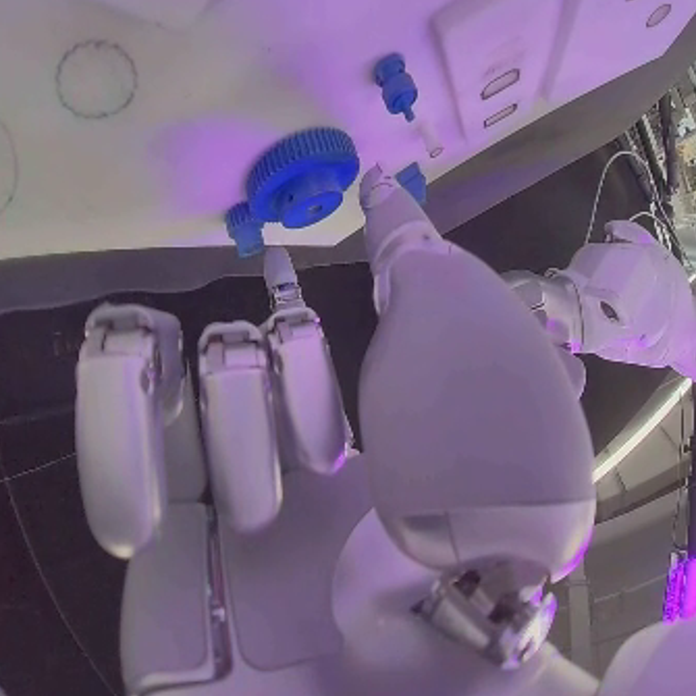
Which one's nearer, point 358,86 or the gear at 304,175?
Answer:
Point 358,86
Depth check: is point 470,71 in front of point 144,262 from the camera's point of view? Yes or no?
Answer:
Yes
Compare point 476,148 with point 181,192: which one is closer to the camera?
Answer:
Point 181,192
Given 31 cm, is point 208,266 nearer the camera than that? Yes or no?
Answer:
Yes
